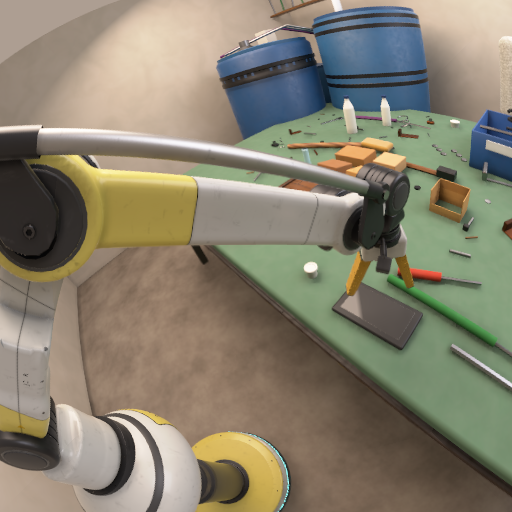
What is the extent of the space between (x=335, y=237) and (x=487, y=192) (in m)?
1.000

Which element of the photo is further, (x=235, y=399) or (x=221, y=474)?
(x=235, y=399)

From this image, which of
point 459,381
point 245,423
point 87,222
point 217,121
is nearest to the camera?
point 87,222

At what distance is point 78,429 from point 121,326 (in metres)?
1.897

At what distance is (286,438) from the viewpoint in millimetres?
1035

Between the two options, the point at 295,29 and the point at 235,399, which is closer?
the point at 235,399

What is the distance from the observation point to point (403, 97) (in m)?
1.588

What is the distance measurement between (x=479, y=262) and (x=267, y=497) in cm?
107.1

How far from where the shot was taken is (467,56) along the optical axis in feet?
4.561

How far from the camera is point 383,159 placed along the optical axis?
40.50 inches

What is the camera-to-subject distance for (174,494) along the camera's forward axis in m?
0.318

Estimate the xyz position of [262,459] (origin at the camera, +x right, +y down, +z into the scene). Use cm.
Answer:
(2.5, 77.8, 78.3)

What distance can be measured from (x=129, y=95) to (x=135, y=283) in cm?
197.1

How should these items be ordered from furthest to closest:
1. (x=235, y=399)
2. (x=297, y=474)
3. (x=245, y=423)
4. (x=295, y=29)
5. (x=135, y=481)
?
1. (x=295, y=29)
2. (x=235, y=399)
3. (x=245, y=423)
4. (x=297, y=474)
5. (x=135, y=481)

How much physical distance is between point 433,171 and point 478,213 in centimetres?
31.4

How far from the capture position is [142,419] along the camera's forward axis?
44.4cm

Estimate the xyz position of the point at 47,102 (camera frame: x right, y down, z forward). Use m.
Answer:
(-2.068, -1.522, 1.669)

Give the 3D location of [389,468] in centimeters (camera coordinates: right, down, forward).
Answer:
(58.7, 93.5, 76.7)

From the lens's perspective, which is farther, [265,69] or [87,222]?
[265,69]

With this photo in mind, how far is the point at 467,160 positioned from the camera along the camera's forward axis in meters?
0.945

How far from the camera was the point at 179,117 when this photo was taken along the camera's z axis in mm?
2586

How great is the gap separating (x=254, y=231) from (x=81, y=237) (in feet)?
0.500

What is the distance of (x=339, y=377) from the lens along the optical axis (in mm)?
1186
